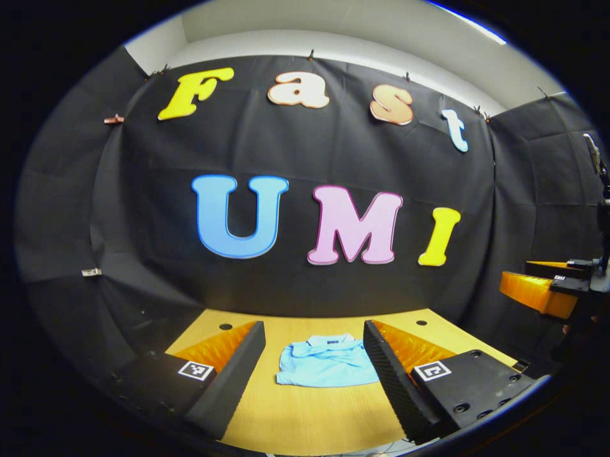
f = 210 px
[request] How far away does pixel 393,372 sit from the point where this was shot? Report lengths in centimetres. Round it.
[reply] about 7 cm
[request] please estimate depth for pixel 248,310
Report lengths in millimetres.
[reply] about 795 mm
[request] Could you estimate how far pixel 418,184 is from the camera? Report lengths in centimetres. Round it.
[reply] about 74 cm
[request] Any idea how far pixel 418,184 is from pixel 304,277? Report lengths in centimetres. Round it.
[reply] about 63 cm
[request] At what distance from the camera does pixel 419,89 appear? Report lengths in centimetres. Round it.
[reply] about 68 cm
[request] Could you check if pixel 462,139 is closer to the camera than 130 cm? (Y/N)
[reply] Y
